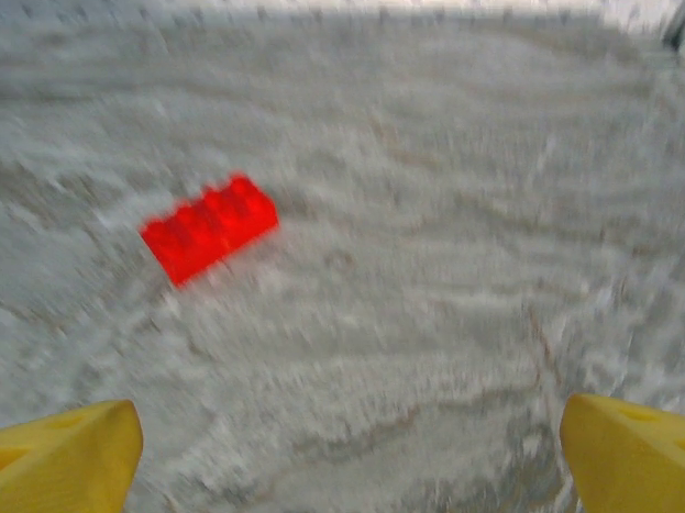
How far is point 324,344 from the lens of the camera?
19.7cm

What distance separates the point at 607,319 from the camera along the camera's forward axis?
20.1 centimetres

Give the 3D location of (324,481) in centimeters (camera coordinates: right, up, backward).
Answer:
(-0.7, -8.6, -16.3)

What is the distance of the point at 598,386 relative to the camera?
0.182 metres

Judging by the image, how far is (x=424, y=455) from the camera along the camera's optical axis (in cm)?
16.7

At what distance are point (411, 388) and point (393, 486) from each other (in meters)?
0.039

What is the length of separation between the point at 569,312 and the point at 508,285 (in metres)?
0.030

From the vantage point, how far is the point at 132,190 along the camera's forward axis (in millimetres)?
261

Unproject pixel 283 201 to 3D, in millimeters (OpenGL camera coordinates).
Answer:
(-35, 32, -252)

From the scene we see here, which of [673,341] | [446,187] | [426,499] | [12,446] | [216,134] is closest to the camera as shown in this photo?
[12,446]

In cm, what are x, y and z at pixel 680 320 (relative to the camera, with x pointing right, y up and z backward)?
(15.9, -3.0, -19.9)

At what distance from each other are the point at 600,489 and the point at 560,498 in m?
0.094

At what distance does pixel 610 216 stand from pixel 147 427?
25.7 cm

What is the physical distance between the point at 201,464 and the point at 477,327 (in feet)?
0.432

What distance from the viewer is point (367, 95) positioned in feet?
1.033

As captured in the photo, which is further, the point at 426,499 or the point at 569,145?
the point at 569,145

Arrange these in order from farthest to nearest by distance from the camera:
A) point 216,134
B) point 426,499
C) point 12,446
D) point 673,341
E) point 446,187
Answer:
point 216,134 → point 446,187 → point 673,341 → point 426,499 → point 12,446

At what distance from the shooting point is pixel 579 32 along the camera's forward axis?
14.36 inches

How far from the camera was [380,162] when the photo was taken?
0.888ft

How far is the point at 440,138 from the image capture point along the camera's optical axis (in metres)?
0.283

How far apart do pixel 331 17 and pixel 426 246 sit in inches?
10.78

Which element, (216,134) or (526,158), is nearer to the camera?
(526,158)
